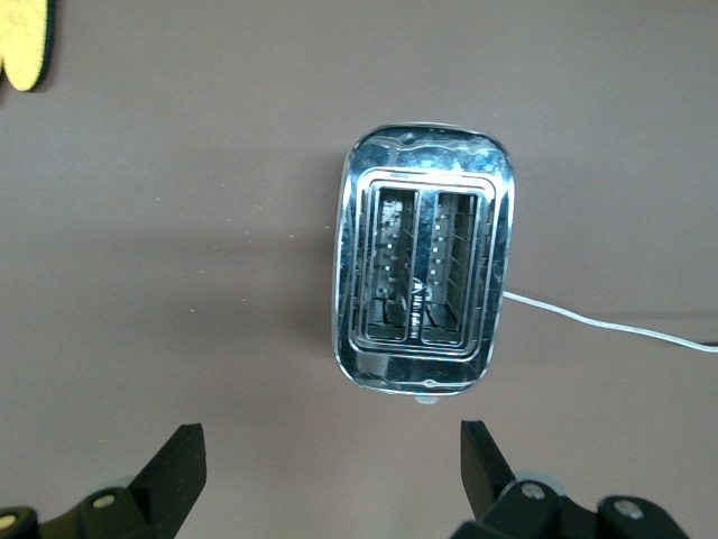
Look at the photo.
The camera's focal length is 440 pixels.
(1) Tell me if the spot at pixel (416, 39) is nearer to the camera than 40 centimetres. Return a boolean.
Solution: False
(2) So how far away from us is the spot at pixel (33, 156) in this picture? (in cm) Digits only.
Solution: 56.6
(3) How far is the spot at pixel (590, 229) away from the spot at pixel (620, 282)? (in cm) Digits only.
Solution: 8.2
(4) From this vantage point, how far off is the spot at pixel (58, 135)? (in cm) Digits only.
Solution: 56.0
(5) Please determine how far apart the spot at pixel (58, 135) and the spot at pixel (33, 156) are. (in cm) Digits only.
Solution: 4.7
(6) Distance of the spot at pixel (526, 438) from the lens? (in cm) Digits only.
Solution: 60.6
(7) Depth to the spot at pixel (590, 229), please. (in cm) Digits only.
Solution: 55.5
